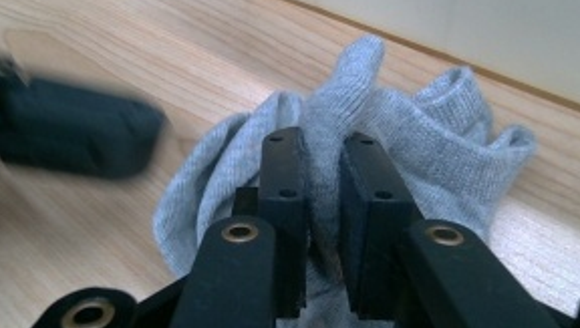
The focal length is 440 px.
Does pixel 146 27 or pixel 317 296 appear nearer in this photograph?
pixel 317 296

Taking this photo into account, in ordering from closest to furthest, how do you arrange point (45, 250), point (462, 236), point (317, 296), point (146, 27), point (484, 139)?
point (462, 236), point (317, 296), point (484, 139), point (45, 250), point (146, 27)

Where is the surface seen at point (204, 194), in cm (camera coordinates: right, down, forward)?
(-2.3, 0.8, 12.0)

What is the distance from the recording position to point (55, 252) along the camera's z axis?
5.78 inches

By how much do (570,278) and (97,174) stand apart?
0.134 m

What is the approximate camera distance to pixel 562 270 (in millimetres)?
123

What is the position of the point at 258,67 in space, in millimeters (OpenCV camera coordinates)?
(-13, -39, 177)

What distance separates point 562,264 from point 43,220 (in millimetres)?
167

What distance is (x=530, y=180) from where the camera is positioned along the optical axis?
0.449ft

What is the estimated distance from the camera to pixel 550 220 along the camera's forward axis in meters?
0.130

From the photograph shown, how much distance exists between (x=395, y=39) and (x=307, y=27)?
3.8cm

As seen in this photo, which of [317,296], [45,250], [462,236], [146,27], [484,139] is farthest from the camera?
[146,27]

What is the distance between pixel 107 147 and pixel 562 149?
0.139m

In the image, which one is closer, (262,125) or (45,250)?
(262,125)

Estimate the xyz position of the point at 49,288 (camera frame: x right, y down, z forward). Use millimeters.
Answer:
(-78, 40, 141)

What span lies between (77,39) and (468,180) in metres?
0.182

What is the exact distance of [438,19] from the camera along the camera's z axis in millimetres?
148

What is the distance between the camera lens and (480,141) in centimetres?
12.2

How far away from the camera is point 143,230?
0.147 m

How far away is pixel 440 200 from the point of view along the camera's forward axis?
0.117 metres

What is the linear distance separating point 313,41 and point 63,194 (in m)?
0.114

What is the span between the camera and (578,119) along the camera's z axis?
0.476ft

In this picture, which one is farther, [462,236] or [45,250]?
[45,250]
